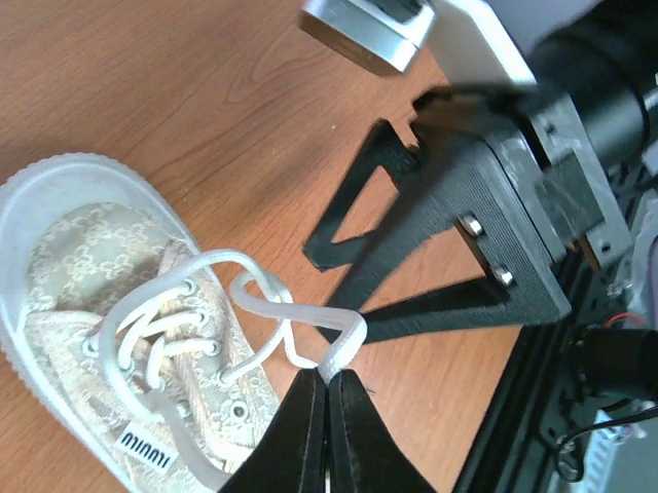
If you convert top-origin pixel y to y-up coordinates using y' = height - y, which has the larger y', the shoe located at (121, 334) or the small printed tongue label located at (136, 442)?
A) the small printed tongue label
B) the shoe

B) the shoe

Once the picture is rotated 180 degrees, which would have the smaller top-origin y pixel value, the shoe located at (121, 334) or the small printed tongue label located at (136, 442)?
A) the small printed tongue label
B) the shoe

A) the small printed tongue label

